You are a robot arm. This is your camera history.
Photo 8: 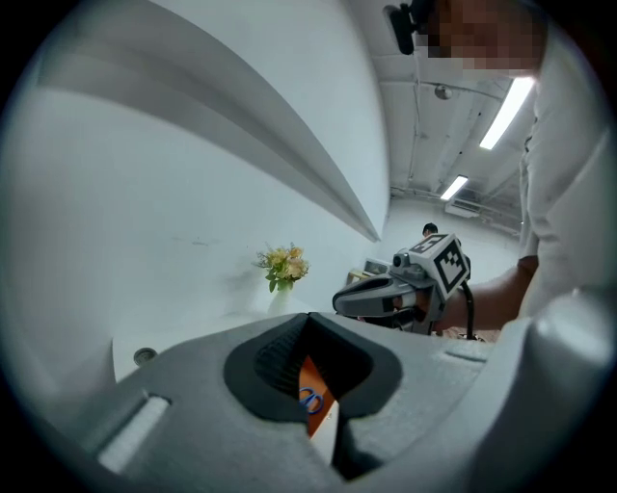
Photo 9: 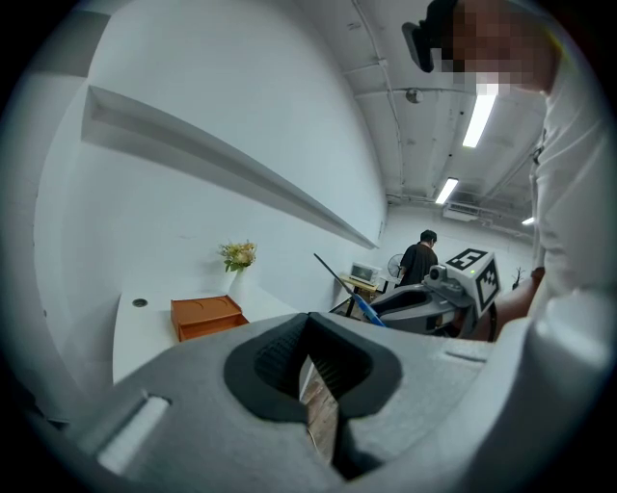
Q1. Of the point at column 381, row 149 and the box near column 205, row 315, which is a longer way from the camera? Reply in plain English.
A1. Between the point at column 381, row 149 and the box near column 205, row 315, the one lying at greater depth is the point at column 381, row 149.

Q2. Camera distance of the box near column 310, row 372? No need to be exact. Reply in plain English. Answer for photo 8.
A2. The box near column 310, row 372 appears at a camera distance of 34 cm.

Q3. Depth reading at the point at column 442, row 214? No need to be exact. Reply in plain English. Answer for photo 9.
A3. The distance from the camera to the point at column 442, row 214 is 339 cm.

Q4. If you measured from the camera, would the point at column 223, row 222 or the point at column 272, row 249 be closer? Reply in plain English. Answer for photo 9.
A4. Looking at the point at column 223, row 222 and the point at column 272, row 249, the camera sits closer to the point at column 223, row 222.

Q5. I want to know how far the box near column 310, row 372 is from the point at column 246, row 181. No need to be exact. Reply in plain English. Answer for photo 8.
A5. The vector from the box near column 310, row 372 to the point at column 246, row 181 has a length of 63 cm.

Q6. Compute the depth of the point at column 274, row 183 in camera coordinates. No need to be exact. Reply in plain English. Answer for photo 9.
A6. Along the camera's viewing axis, the point at column 274, row 183 is 94 cm out.

